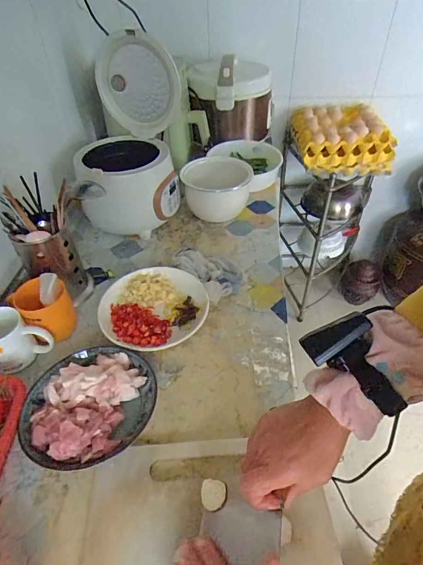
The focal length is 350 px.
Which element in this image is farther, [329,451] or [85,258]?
[85,258]

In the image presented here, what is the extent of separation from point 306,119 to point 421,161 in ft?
1.935

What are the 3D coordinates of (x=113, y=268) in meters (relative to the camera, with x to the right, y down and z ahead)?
(-0.223, -0.032, 0.812)

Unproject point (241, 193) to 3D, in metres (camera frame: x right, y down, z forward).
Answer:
(0.087, -0.257, 1.026)

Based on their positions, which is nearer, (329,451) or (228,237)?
(329,451)

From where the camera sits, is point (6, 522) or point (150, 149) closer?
point (6, 522)

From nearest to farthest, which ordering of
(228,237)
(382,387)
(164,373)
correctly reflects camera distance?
(382,387)
(164,373)
(228,237)

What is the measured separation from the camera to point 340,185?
121.7cm

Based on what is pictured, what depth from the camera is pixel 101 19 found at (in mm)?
876

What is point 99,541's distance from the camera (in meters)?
0.439

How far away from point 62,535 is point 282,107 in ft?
4.601

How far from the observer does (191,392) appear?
577 millimetres

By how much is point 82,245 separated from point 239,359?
483 millimetres

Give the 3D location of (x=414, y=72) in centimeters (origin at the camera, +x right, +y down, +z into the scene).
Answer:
(74.1, -76.5, 129.3)

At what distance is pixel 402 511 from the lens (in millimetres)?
548

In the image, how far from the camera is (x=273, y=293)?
73.5 centimetres

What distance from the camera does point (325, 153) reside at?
3.901ft

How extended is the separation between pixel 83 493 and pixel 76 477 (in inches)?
0.95

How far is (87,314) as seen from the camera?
2.302ft

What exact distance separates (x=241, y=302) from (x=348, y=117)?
0.988m

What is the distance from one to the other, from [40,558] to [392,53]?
1656 millimetres

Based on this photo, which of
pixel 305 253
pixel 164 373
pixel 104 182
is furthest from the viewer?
pixel 305 253

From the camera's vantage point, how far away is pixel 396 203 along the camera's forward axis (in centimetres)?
162.3
